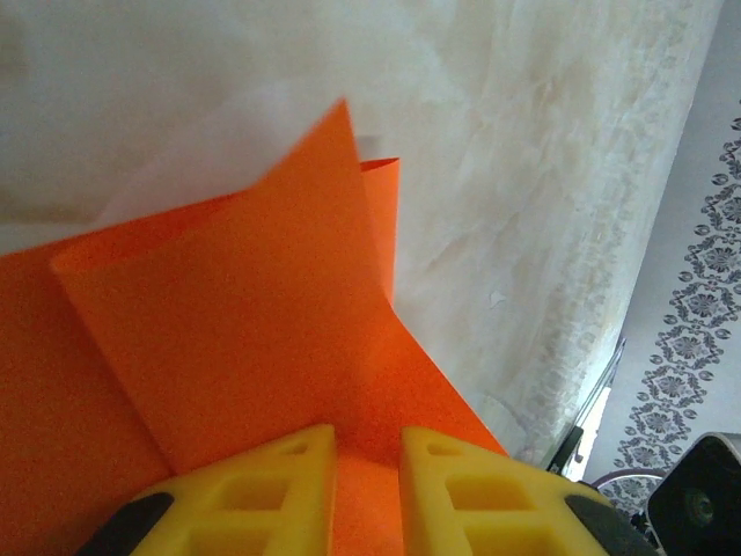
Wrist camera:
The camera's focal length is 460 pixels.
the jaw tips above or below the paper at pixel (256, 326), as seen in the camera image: Below.
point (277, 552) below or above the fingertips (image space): Below.
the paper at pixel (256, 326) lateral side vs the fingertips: Left.
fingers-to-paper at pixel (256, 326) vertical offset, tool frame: Up by 34 millimetres.
